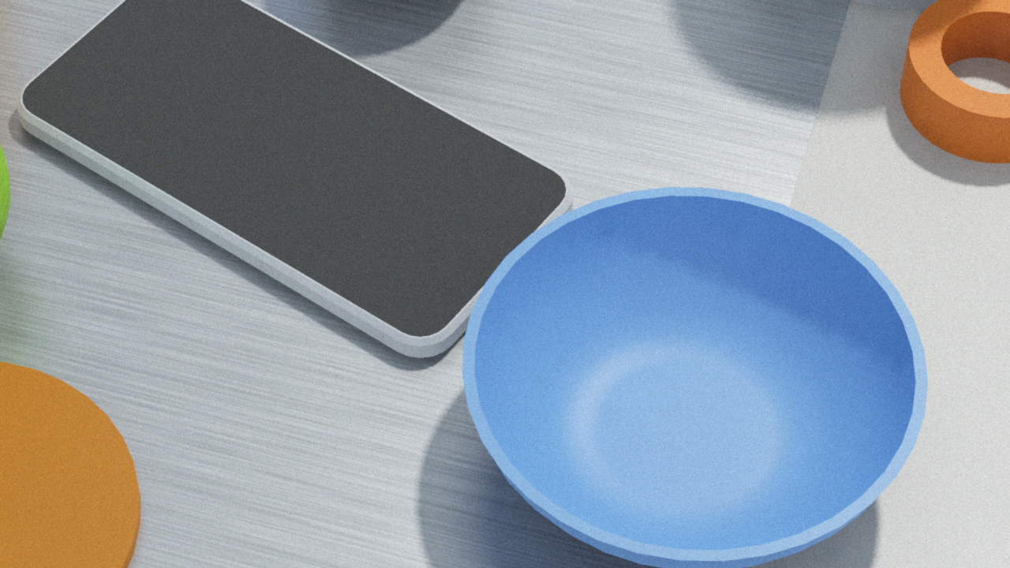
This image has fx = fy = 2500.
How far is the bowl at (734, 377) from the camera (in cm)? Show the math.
Actual size ~ 11.4 cm
Edge pixels: (462, 377), (926, 377)
Apparent size = 926 - 462 = 464 px
Distance = focal length * actual size / apparent size = 2500 * 11.4 / 464 = 61.4 cm
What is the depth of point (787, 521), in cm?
61.4
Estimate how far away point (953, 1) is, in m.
0.713
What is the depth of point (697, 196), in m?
0.646
